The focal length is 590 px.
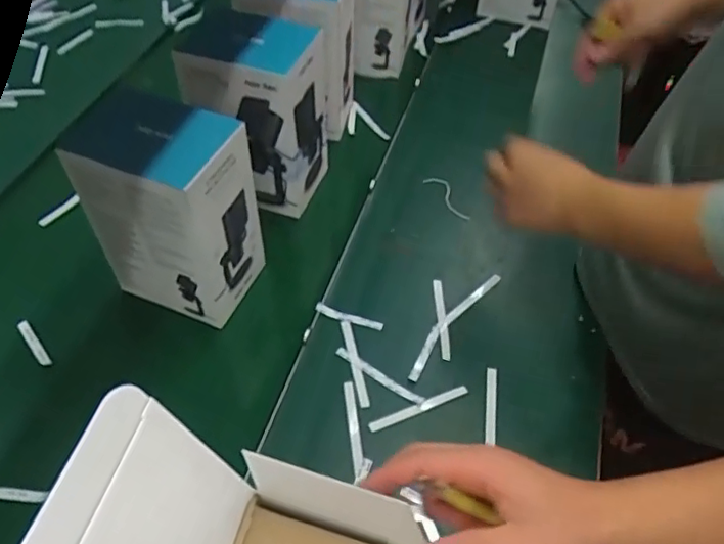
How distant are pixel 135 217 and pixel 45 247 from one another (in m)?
0.313

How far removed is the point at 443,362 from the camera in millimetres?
692

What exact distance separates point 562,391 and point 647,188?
268 mm

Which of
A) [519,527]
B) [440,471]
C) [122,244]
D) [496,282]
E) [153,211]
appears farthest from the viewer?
[496,282]

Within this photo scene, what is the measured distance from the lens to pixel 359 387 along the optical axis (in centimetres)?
66.9

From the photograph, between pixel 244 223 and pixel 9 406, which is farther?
pixel 9 406

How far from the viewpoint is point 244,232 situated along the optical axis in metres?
0.704

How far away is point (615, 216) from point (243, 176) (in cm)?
38.8

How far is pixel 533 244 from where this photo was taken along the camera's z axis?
2.548 feet

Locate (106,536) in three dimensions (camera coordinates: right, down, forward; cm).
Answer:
(-11.6, 12.0, 27.0)

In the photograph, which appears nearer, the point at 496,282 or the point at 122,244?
the point at 122,244

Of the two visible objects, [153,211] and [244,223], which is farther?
[244,223]

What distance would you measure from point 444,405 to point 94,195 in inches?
17.09

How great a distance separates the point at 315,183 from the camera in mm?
882

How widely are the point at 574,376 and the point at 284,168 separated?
1.469 ft

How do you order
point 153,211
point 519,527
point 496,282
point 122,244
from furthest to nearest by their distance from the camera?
point 496,282
point 122,244
point 153,211
point 519,527

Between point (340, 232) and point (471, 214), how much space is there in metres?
0.319

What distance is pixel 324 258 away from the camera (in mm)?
1072

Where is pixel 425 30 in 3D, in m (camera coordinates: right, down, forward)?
(0.125, -0.475, 1.167)

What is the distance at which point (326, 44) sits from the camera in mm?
806

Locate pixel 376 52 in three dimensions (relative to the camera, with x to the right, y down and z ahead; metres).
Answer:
(0.026, -0.388, 1.052)

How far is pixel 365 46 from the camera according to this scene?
1034 mm

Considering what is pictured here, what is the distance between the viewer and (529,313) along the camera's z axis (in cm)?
73.4
